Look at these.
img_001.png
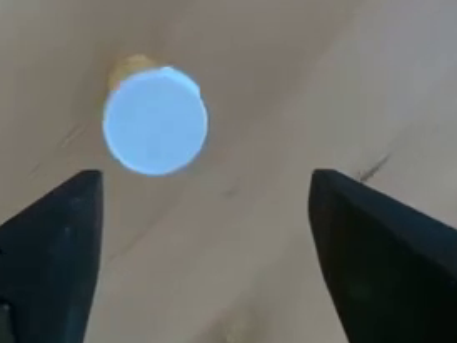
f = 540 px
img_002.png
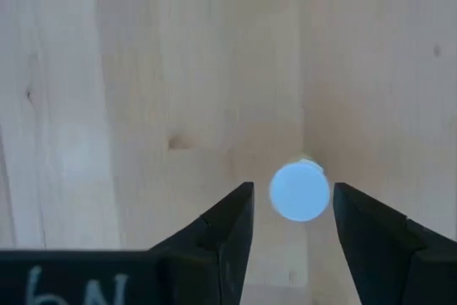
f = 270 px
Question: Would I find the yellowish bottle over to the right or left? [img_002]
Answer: Right

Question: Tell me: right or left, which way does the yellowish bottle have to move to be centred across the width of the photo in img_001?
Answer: Right

